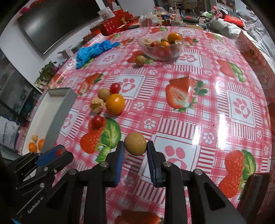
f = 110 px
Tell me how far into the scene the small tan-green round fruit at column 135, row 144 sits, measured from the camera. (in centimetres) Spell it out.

eleven centimetres

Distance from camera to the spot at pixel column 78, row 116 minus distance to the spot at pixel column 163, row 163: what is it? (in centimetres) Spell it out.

fourteen centimetres

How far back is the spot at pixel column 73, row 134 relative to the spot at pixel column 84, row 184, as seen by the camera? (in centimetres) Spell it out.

fourteen centimetres

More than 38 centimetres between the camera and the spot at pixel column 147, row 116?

no

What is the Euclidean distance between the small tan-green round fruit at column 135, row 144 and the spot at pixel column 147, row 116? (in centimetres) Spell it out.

seven centimetres

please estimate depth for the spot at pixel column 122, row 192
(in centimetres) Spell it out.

thirteen centimetres

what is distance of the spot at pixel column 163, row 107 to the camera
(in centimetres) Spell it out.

seventeen centimetres

